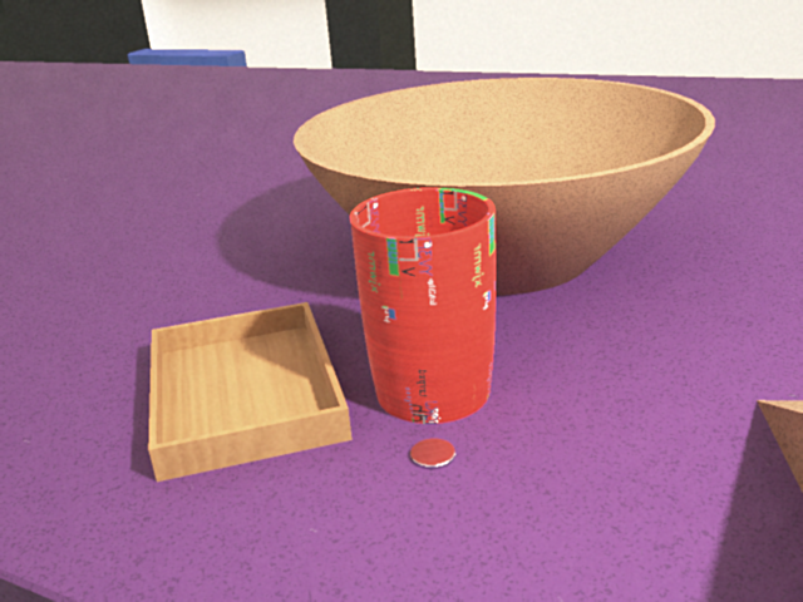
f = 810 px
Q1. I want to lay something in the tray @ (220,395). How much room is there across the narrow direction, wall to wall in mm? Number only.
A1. 77

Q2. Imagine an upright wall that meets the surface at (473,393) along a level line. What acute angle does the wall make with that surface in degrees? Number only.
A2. 6

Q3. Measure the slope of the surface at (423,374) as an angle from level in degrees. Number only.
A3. 86

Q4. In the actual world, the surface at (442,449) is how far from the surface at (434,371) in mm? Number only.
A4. 32

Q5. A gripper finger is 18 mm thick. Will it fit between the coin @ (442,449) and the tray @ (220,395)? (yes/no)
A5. Yes.

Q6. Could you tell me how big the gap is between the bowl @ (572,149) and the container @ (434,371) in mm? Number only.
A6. 10

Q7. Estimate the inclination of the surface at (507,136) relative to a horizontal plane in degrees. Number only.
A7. 54

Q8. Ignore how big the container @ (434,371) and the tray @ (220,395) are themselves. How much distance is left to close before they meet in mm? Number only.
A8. 16

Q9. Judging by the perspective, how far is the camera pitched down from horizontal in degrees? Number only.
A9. 26

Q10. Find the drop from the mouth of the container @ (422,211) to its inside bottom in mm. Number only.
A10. 86

